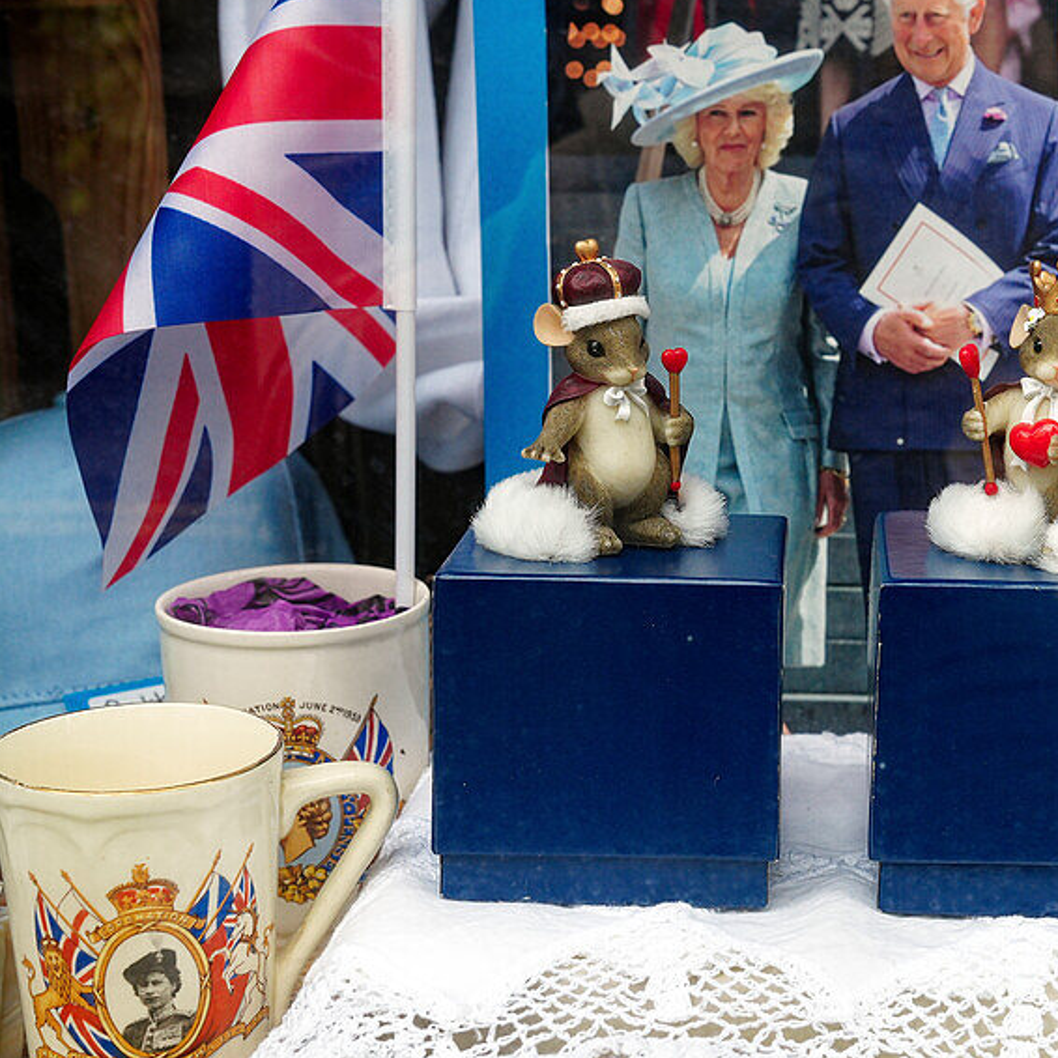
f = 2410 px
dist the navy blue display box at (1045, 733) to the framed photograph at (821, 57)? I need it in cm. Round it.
23 cm
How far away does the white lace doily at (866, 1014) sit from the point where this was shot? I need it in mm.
526 mm
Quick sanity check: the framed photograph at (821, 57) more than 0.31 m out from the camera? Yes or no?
yes
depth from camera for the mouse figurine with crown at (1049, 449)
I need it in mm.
551 mm
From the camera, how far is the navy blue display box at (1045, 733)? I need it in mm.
542 mm
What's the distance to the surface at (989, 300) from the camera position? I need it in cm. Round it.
69 cm
